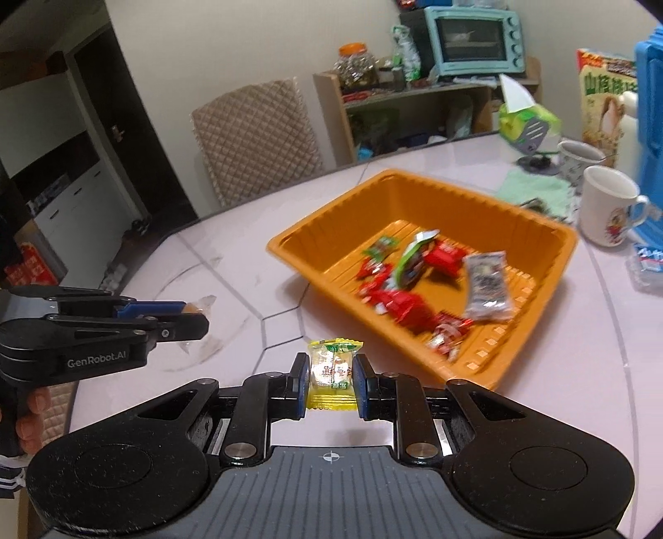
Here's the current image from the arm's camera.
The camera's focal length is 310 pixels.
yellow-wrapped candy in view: Yes
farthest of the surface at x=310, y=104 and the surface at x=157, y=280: surface at x=310, y=104
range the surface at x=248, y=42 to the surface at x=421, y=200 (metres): 1.17
